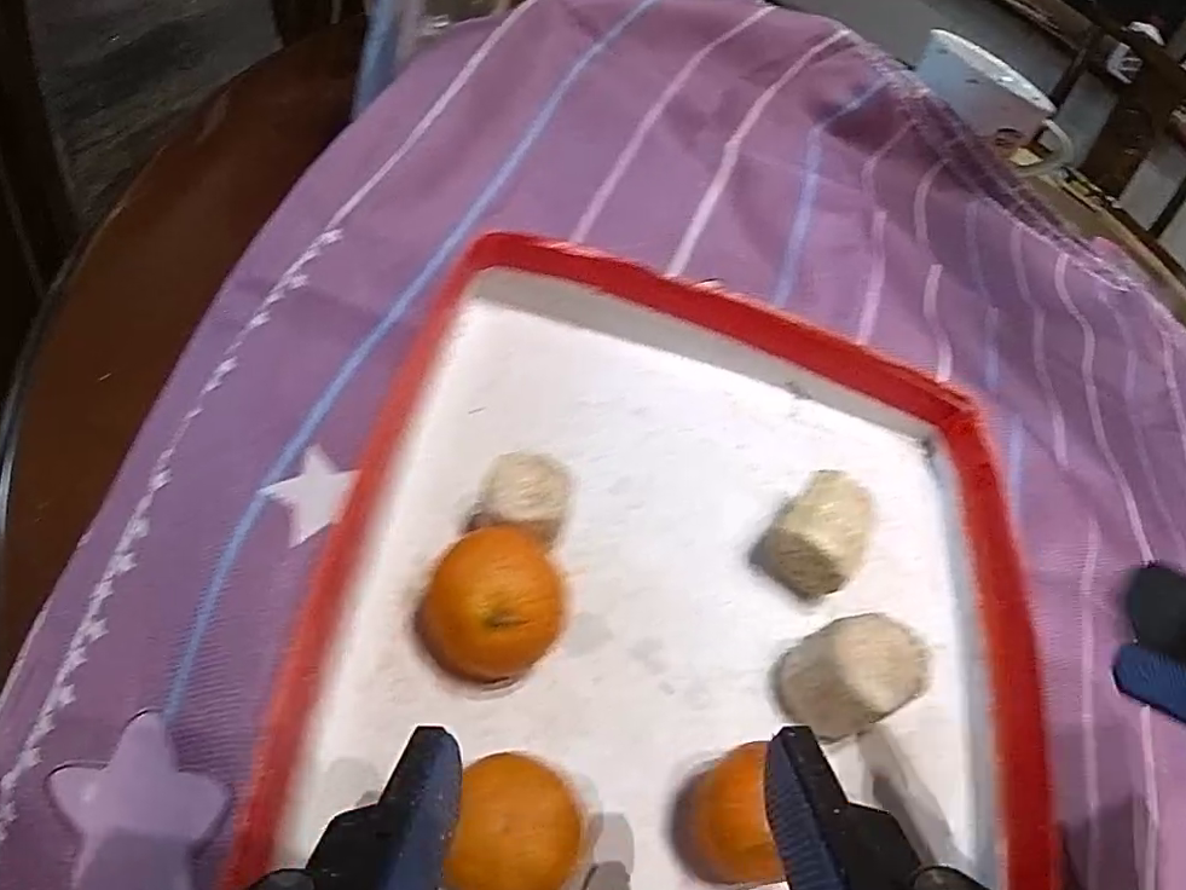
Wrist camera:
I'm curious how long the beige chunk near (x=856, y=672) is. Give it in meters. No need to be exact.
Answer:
0.04 meters.
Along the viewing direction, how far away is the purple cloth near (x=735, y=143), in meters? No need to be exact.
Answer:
0.33 meters.
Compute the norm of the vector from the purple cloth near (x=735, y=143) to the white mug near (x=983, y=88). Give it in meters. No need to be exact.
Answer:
0.21 meters.
